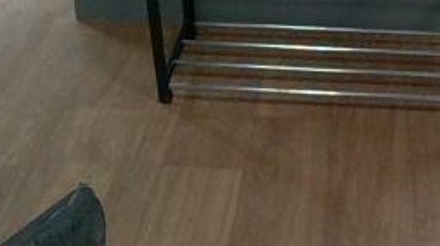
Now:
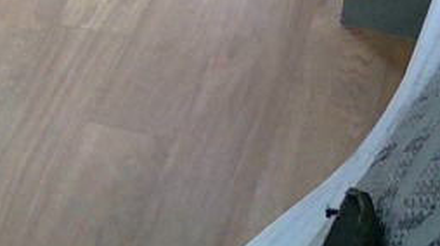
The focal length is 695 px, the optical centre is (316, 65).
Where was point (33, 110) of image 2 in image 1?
out of view
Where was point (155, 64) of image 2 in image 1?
out of view
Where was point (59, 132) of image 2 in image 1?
out of view
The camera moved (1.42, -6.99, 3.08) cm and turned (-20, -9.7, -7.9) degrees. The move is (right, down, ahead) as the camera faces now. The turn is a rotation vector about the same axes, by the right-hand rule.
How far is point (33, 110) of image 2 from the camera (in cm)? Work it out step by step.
Match in image 1: out of view, so can't triangulate
Depth by eye ≈ 92.8 cm
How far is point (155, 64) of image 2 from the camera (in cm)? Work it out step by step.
Match in image 1: out of view, so can't triangulate
Depth by eye ≈ 97.5 cm
